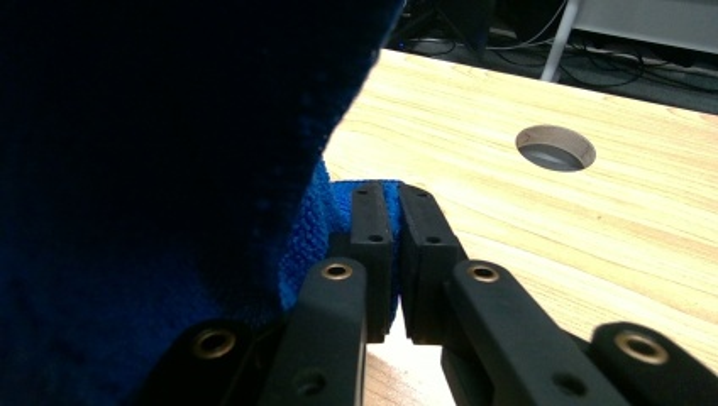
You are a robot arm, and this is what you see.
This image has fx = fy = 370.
Between the point at <563, 317> and the point at <693, 154>, the one closer to the camera is the point at <563, 317>.
The distance from the camera to the point at <502, 78> comes out to 310 mm.
Relative to the camera, the point at <642, 21> sits at a depth of 1144 mm.
Checking the point at <669, 320> against the point at <197, 344>, the farther from the camera turns out to be the point at <669, 320>.
The camera is separated from the point at <347, 244> by 86 mm.
As the crow flies, the point at <693, 154> to the point at <563, 317> is 162 mm.
